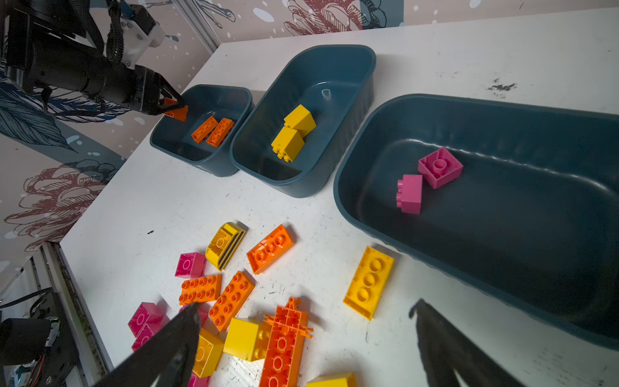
Q: Check whether the end effector's approach axis comes within 5 cm of the yellow oblong lego @ 362,299.
A: No.
Q: Tell the distance of the fingers tips to the pink lego @ 439,167. Report lengths in centimeters. A rough figure will do.
A: 23 cm.
Q: How far does the hand need to go straight ahead to be even with the magenta brick @ 190,269? Report lengths in centimeters. A rough figure will do.
A: 18 cm.
Q: By how much, and which way, is the magenta brick @ 190,269 off to the side of the gripper? Report lengths in centimeters. A rough figure will do.
A: Left by 17 cm.
